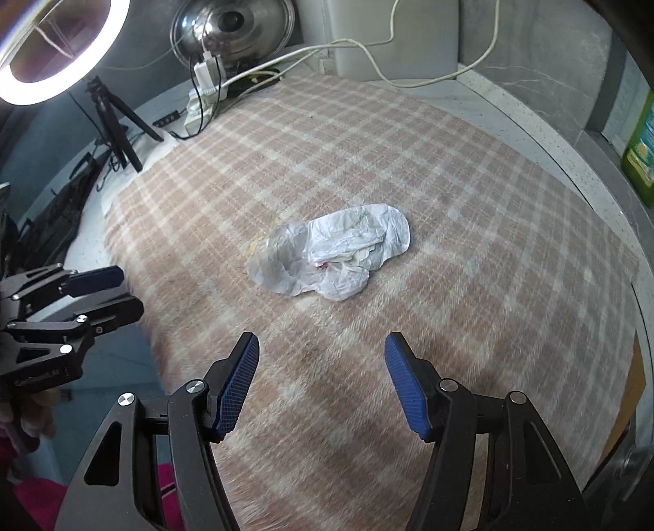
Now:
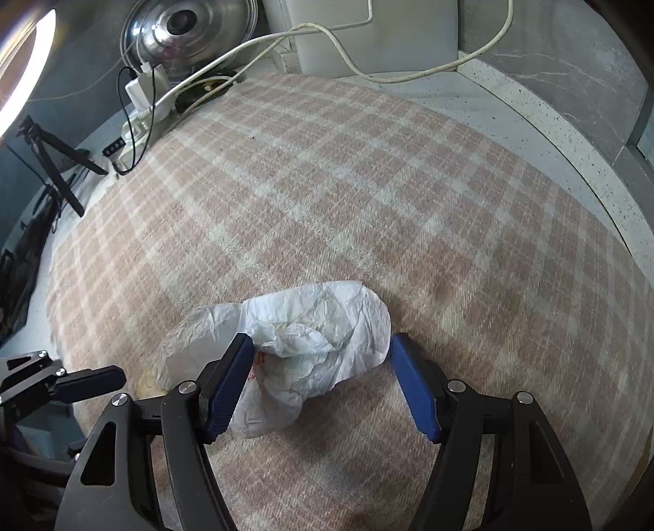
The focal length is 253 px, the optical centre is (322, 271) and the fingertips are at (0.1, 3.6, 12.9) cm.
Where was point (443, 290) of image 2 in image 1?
[446, 200]
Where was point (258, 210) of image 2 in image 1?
[328, 157]
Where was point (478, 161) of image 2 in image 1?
[466, 140]
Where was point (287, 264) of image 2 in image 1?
[353, 183]
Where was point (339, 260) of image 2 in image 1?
[384, 182]
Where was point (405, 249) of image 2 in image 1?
[422, 180]
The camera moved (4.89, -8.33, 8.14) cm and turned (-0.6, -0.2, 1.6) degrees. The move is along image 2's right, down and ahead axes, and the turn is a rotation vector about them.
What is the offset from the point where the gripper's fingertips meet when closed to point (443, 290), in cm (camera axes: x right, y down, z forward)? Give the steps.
In image 1: (446, 200)
Lens distortion: too large to triangulate
Depth ≈ 12.9 cm
Right of the camera ≈ 6.7 cm
Down from the camera ≈ 1.0 cm
From the fingertips = (right, down, depth) - fingertips = (6.7, 1.0, 12.9) - (0.1, 3.6, 12.9) = (6.6, -2.6, 0.0) cm
Between the fingers? no
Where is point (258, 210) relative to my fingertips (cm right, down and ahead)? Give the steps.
In image 1: (328, 157)
Lens distortion: small
Corrected for the turn = (328, 157) rotated by (0.6, 0.2, -1.6) degrees = (326, 154)
Shift in x = 326 - 258 = 68 px
Pixels from centre = 326 - 322 = 4 px
Depth = (focal length * move right - pixels from centre * move ahead) / shift = (253 * 4.89 - 4 * 8.14) / 68 = (1237.17 - 32.56) / 68 = 1204.61 / 68 = 17.7 cm
Right of the camera ≈ -4.7 cm
Down from the camera ≈ -4.5 cm
From the fingertips = (right, down, depth) - fingertips = (-4.7, -4.5, 17.7) - (0.1, 3.6, 12.9) = (-4.8, -8.1, 4.8) cm
Between the fingers? no
